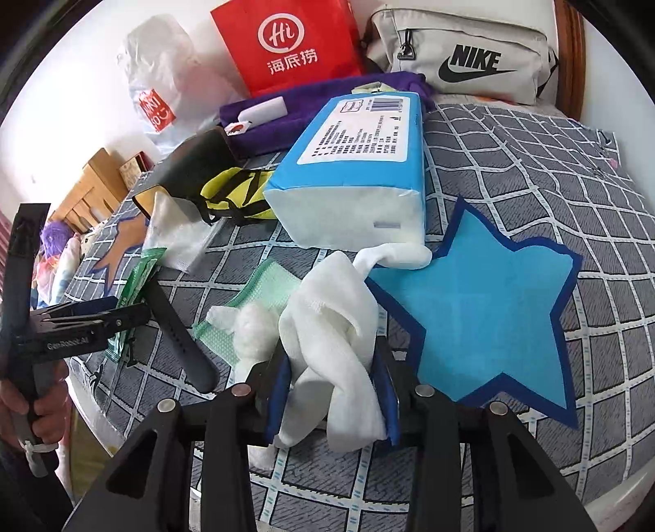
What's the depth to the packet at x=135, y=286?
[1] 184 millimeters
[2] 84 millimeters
[1] 184 millimeters
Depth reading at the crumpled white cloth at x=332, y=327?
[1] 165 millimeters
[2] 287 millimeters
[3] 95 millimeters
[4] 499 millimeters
[3] 95 millimeters
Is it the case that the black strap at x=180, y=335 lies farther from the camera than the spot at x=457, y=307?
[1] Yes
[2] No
[1] Yes
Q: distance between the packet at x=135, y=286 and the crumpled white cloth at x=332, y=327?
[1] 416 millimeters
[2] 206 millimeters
[2] 206 millimeters
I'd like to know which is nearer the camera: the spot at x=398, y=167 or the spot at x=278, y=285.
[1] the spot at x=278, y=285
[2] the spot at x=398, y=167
[2] the spot at x=398, y=167
